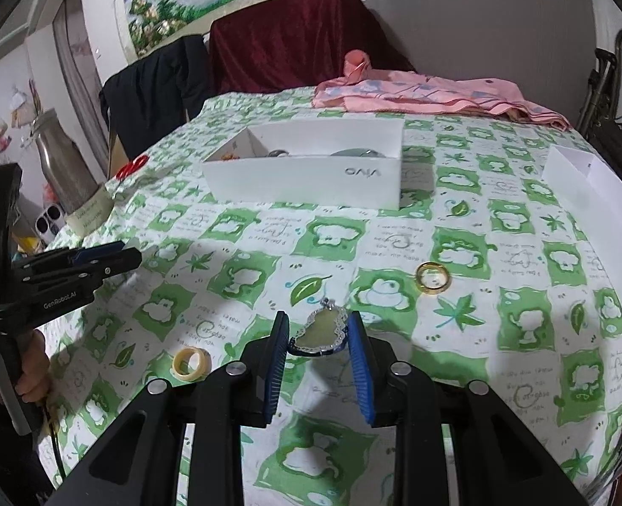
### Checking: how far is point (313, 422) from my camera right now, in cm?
10.4

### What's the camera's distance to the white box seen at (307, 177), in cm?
20.4

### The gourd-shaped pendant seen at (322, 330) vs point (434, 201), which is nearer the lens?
gourd-shaped pendant seen at (322, 330)

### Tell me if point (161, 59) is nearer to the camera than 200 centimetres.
yes

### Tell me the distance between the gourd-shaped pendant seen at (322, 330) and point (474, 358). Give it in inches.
3.2

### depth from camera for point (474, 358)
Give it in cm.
10.8

